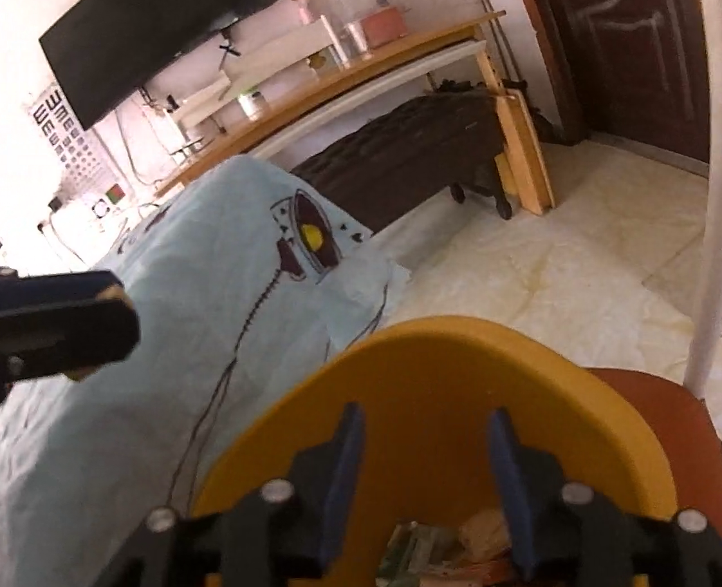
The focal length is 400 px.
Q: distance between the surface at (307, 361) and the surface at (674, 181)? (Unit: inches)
Estimated: 57.8 in.
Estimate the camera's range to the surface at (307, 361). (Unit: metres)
It's roughly 0.337 m from the lens.
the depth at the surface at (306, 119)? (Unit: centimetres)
Looks like 97.0 cm.
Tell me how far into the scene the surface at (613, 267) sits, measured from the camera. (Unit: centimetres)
I'd estimate 96.6 cm.
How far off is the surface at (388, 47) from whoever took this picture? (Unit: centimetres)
117.7 cm, roughly.
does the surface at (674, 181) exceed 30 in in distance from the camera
yes
